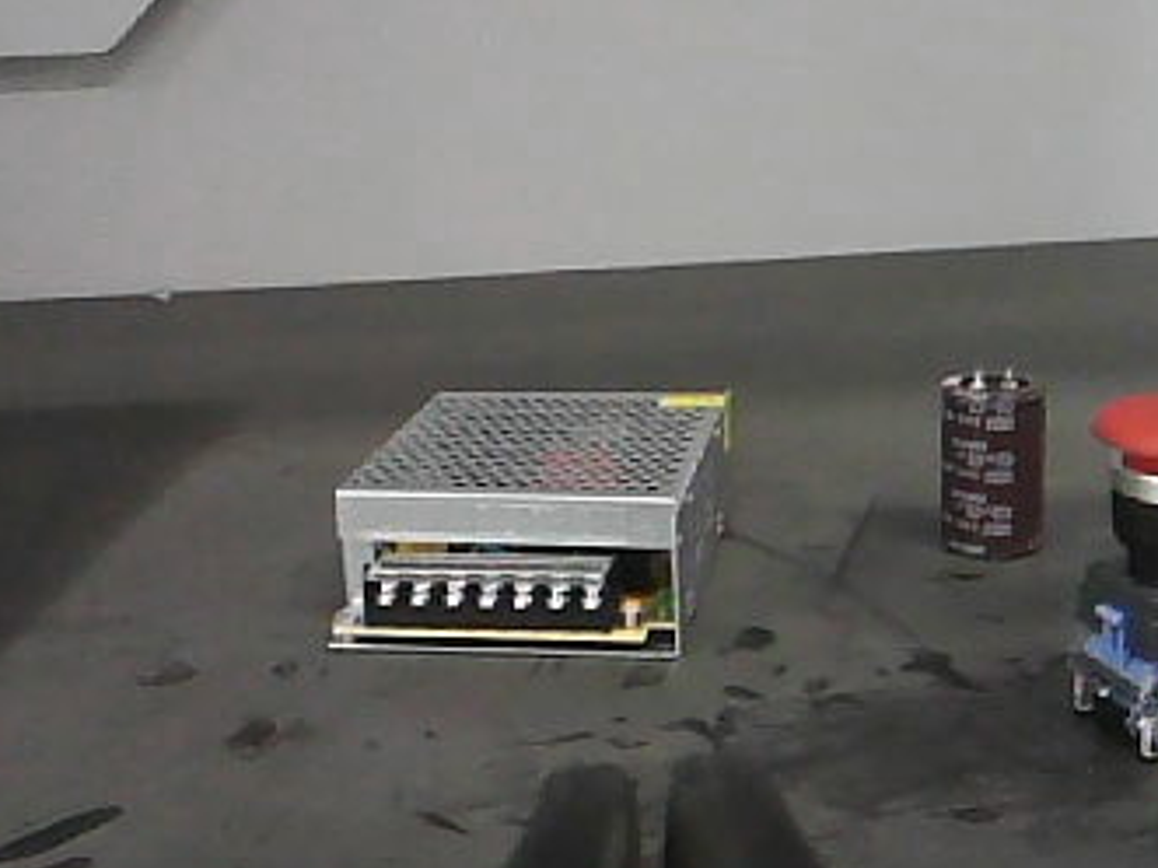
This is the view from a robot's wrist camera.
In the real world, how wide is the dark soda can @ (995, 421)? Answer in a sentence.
The dark soda can @ (995, 421) is roughly 29 mm across.
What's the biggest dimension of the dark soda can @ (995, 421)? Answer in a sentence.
The estimated length of the dark soda can @ (995, 421) is 55 mm.
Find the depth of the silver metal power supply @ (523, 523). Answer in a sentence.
In camera coordinates, the silver metal power supply @ (523, 523) has a depth of 466 mm.
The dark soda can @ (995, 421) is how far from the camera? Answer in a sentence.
From the lens, the dark soda can @ (995, 421) is about 505 mm away.
